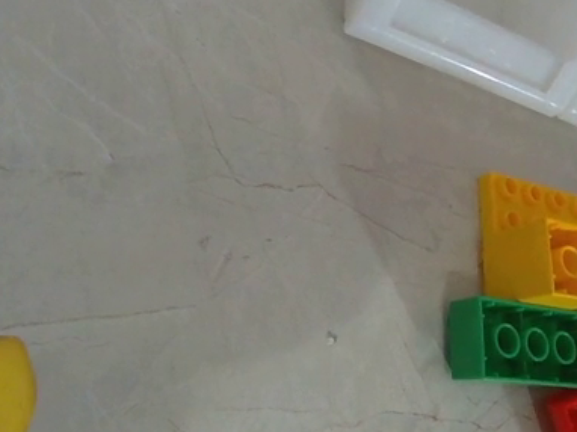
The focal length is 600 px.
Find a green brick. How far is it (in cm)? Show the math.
Location: (521, 343)
Opposite edges: (518, 382), (524, 304)
Apparent span = √((524 − 518)² + (382 − 304)²) = 78 px
True span ≈ 3.1 cm
Distance from the camera = focal length × true span ÷ apparent span = 600 × 3.1 ÷ 78 = 23.8 cm
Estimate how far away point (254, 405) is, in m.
0.203
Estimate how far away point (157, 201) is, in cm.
21.2
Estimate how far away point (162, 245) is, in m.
0.208
